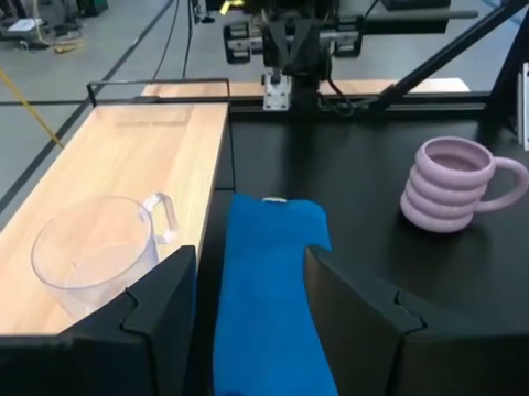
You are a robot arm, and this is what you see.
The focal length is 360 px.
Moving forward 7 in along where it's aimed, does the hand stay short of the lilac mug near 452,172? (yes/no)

Yes.

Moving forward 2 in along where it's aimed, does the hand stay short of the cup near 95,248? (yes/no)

Yes.

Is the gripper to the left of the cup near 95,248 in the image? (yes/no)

No.

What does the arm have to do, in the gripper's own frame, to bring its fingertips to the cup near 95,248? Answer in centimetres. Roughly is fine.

9 cm to the left / 5 cm down / 11 cm forward.

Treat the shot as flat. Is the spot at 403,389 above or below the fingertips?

Below.

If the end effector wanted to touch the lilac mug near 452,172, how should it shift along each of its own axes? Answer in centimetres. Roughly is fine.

26 cm to the right / 5 cm down / 31 cm forward.

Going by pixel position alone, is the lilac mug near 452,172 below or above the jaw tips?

Above.

